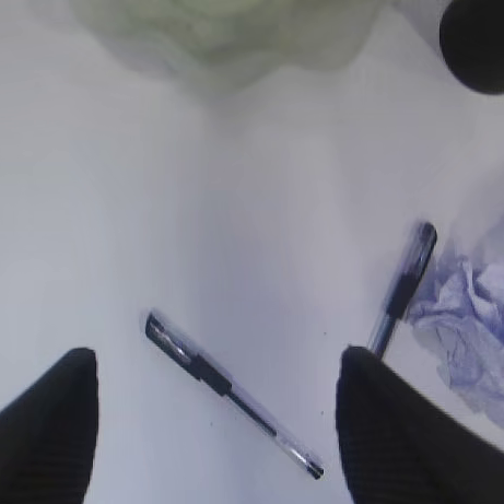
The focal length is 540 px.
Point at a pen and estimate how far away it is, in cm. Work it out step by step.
Pixel: (166, 339)
Endpoints: (147, 323), (323, 470)
Apparent size = sqrt((323 - 147)^2 + (470 - 323)^2) = 229 px
Actual size: about 14.8 cm
Distance = focal length * actual size / apparent size = 540 * 14.8 / 229 = 34.9 cm
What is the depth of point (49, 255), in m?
0.323
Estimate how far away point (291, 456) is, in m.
0.346
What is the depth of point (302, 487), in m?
0.347
